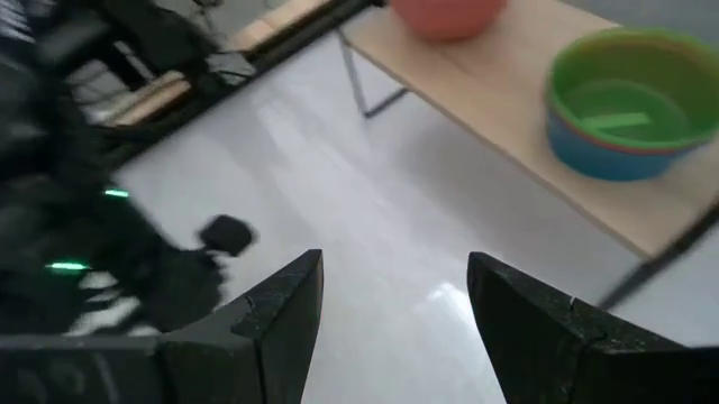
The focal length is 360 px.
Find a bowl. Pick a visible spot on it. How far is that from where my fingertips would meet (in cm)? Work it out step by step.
Where the fingertips would meet: pixel (399, 264), depth ≈ 10.9 cm
Bowl: pixel (633, 82), depth ≈ 30.2 cm
Forward = object depth - fingertip depth = 30.2 - 10.9 = 19.3 cm
Right of the fingertips ≈ 21.6 cm
Down from the fingertips ≈ -12.0 cm
Total distance = √(forward² + right² + down²) = √(19.3² + 21.6² + (-12.0)²) = 31.4 cm
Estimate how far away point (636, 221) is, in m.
0.270
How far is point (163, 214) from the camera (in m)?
0.585
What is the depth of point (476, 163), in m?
0.515
